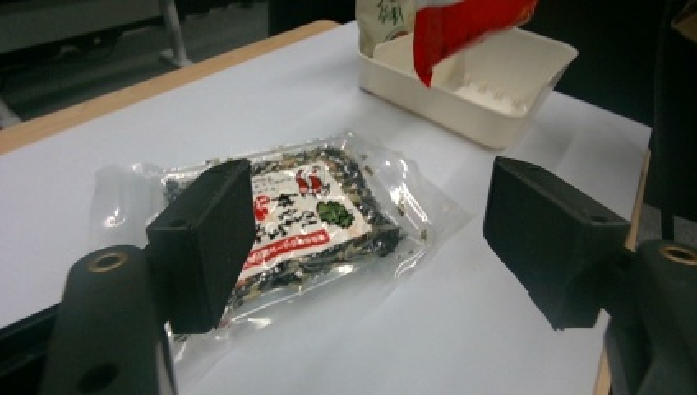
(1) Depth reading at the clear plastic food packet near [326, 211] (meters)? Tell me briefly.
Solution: Depth: 0.299 m.
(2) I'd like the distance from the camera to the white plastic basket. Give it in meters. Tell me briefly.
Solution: That's 0.499 m.
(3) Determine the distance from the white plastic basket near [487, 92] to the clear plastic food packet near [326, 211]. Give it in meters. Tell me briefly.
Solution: Approximately 0.334 m.
